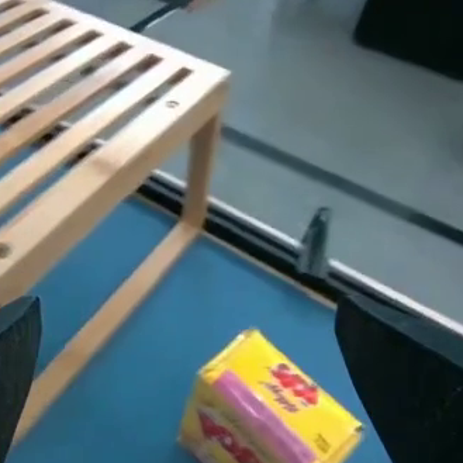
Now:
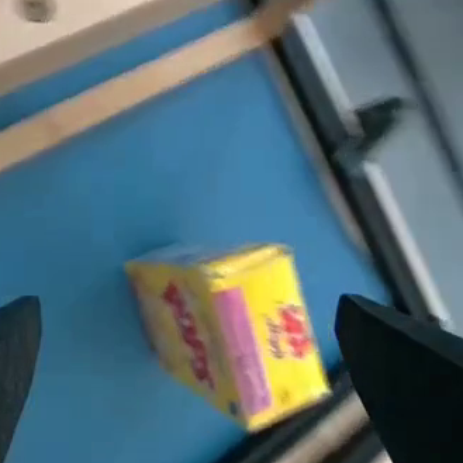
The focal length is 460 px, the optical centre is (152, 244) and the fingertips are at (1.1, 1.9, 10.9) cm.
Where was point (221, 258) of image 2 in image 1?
[209, 359]
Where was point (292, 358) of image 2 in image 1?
[306, 407]
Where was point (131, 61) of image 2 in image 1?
[112, 286]
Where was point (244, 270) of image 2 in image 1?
[226, 358]
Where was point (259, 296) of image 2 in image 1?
[247, 369]
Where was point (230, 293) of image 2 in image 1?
[223, 378]
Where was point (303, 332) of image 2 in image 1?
[303, 382]
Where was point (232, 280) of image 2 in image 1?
[220, 368]
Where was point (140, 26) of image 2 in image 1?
[80, 230]
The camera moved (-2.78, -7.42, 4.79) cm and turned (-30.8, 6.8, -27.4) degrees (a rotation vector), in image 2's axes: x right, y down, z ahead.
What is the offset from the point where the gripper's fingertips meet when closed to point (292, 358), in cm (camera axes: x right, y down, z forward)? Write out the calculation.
In image 1: (306, 407)
Lens distortion: small
Corrected for the turn = (306, 407) rotated by (30.8, -6.8, 27.4) degrees = (213, 196)
Parallax in y = 196 − 358 = -162 px
Pixels from centre = 196 − 244 = -48 px
Depth = (focal length × move down − pixels from centre × move ahead) ÷ parallax = (460 × (-7.42) − (-48) × 4.79) ÷ (-162) = (-3413.2 − (-229.92)) ÷ (-162) = -3183.28 ÷ (-162) = 19.6 cm
Right of the camera = (x − centre x) × depth ÷ focal length = (292 − 152) × 19.6 ÷ 460 = 6.0 cm
Down from the camera = (y − centre y) × depth ÷ focal length = (358 − 244) × 19.6 ÷ 460 = 4.9 cm
Offset = (right, down, depth) − fingertips = (6.0, 4.9, 19.6) − (1.1, 1.9, 10.9) = (4.9, 3.0, 8.7) cm
Between the fingers? no
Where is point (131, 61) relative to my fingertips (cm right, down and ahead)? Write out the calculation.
In image 1: (112, 286)
Lens distortion: small
Corrected for the turn = (112, 286) rotated by (30.8, -6.8, 27.4) degrees = (97, -10)
Parallax in y = -10 − 61 = -71 px
Pixels from centre = -10 − 244 = -254 px
Depth = (focal length × move down − pixels from centre × move ahead) ÷ parallax = (460 × (-7.42) − (-254) × 4.79) ÷ (-71) = (-3413.2 − (-1216.66)) ÷ (-71) = -2196.54 ÷ (-71) = 30.9 cm
Right of the camera = (x − centre x) × depth ÷ focal length = (131 − 152) × 30.9 ÷ 460 = -1.4 cm
Down from the camera = (y − centre y) × depth ÷ focal length = (61 − 244) × 30.9 ÷ 460 = -12.3 cm
Offset = (right, down, depth) − fingertips = (-1.4, -12.3, 30.9) − (1.1, 1.9, 10.9) = (-2.5, -14.2, 20.0) cm
Between the fingers? no
